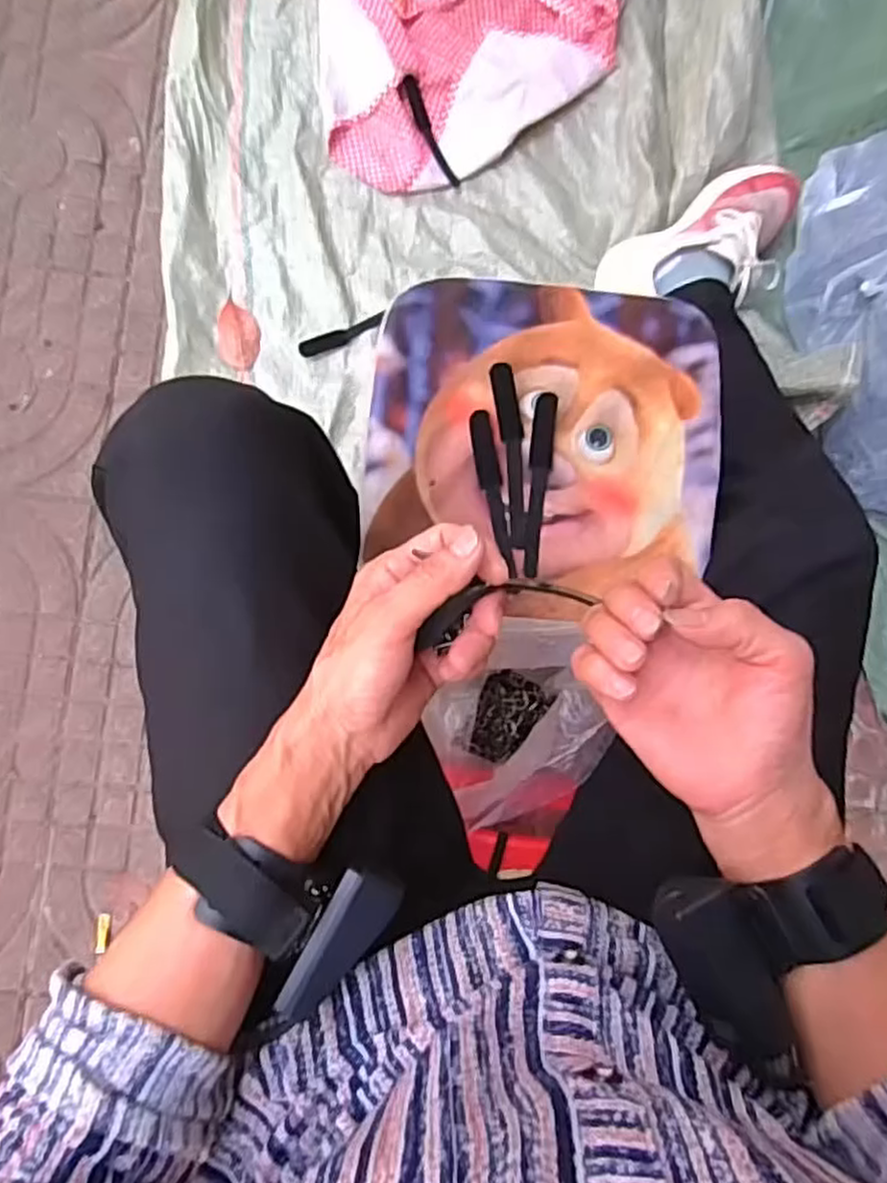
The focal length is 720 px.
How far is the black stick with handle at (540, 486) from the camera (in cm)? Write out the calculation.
Opposite edges: (547, 392), (531, 576)
True size ≈ 13.4 cm
Size in the image = √((547 − 531)² + (576 − 392)²) = 185 px
Distance from the camera = focal length × true size / size in the image = 720 × 13.4 / 185 = 52.2 cm
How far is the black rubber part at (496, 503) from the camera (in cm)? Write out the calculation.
Opposite edges: (478, 411), (509, 576)
True size ≈ 11.9 cm
Size in the image = √((509 − 478)² + (576 − 411)²) = 168 px
Distance from the camera = focal length × true size / size in the image = 720 × 11.9 / 168 = 51.0 cm
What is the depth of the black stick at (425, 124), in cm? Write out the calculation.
Opposite edges: (405, 75), (452, 187)
True size ≈ 13.0 cm
Size in the image = √((452 − 405)² + (187 − 75)²) = 121 px
Distance from the camera = focal length × true size / size in the image = 720 × 13.0 / 121 = 77.4 cm
